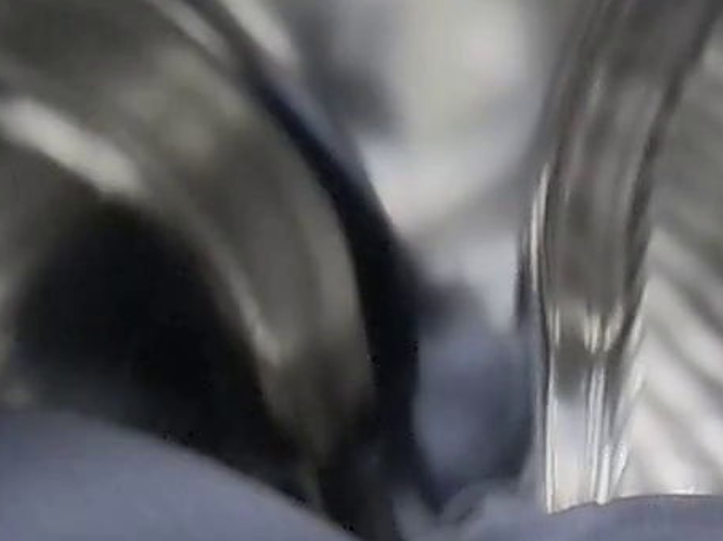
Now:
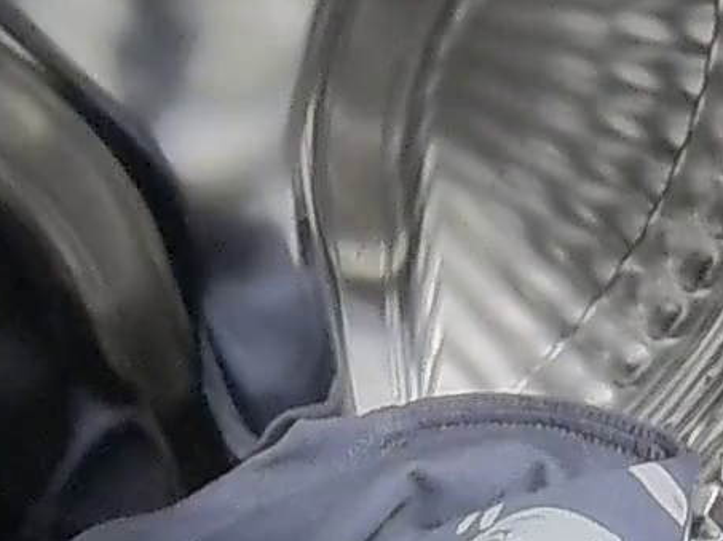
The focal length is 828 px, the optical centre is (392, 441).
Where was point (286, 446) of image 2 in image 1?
[474, 529]
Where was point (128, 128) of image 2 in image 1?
[331, 149]
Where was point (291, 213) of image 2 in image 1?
[508, 265]
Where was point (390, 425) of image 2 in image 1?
[596, 517]
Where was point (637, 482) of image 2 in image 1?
out of view
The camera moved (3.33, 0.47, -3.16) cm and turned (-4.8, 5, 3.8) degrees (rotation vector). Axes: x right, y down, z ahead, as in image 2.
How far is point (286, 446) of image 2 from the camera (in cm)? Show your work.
In image 1: (474, 529)
Lens distortion: small
Corrected for the turn = (474, 529) rotated by (4.8, -5, -3.8) degrees = (405, 456)
Shift in x = 405 − 286 = 119 px
Pixels from centre = 405 − 392 = 13 px
Depth = (focal length × move right − pixels from centre × move ahead) ÷ shift = (828 × 3.33 − 13 × (-3.16)) ÷ 119 = (2757.24 − (-41.08)) ÷ 119 = 2798.32 ÷ 119 = 23.5 cm
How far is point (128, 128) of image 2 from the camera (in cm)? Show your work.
In image 1: (331, 149)
Lens distortion: too large to triangulate
Estimated depth ≈ 20.4 cm
